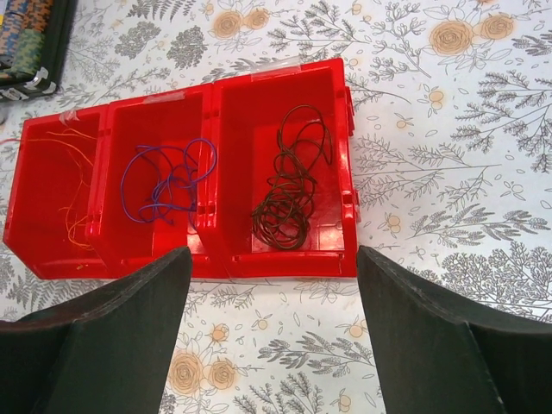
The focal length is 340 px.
<question>How far off is point x=153, y=168 from whoever took this picture? Measure in centimeters. Answer in a sentence.</question>
<answer>I'd say 39.5 centimetres.</answer>
<question>How far off is point x=445, y=63 from whoever took this picture? Measure in centimeters. Answer in a sentence.</question>
<answer>I'd say 33.3 centimetres.</answer>
<question>How far off is point x=359, y=360 from whoever took this picture? Measure in centimeters. Answer in a sentence.</question>
<answer>I'd say 29.9 centimetres.</answer>
<question>How far off is point x=80, y=21 from whoever took this picture? Measure in centimeters. Answer in a sentence.</question>
<answer>I'd say 51.5 centimetres.</answer>
<question>How far off is point x=247, y=387 from whoever took this picture? Measure in centimeters. Answer in a sentence.</question>
<answer>I'd say 32.3 centimetres.</answer>
<question>How far off is point x=147, y=379 from whoever took this picture? Measure in centimeters. Answer in a sentence.</question>
<answer>I'd say 9.9 centimetres.</answer>
<question>the depth at point x=189, y=40? Measure in centimeters. Answer in a sentence.</question>
<answer>I'd say 44.0 centimetres.</answer>
<question>If I drew a straight line from point x=445, y=63 to point x=247, y=387, how long would it be? Measure in centimeters. Answer in a sentence.</question>
<answer>It comes to 37.2 centimetres.</answer>
